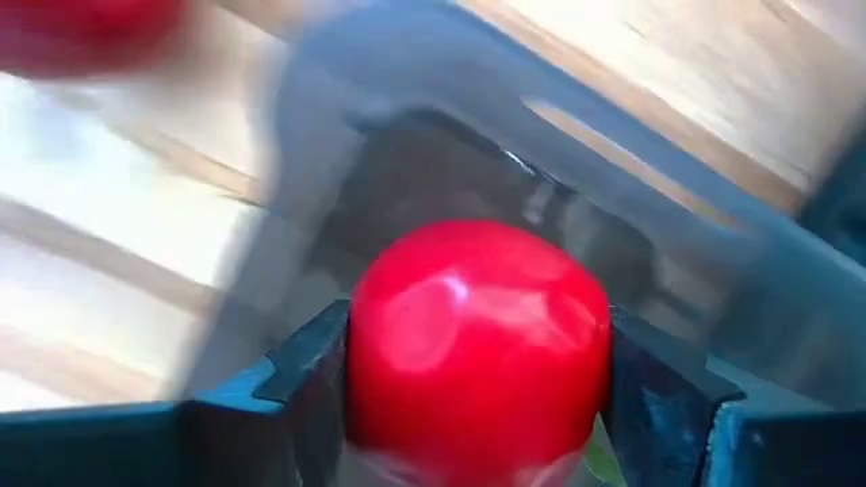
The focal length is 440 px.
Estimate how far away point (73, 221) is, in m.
0.15
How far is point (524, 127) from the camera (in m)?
0.15
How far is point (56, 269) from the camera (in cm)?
15.3
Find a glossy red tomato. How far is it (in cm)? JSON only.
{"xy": [479, 330], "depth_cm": 7.8}
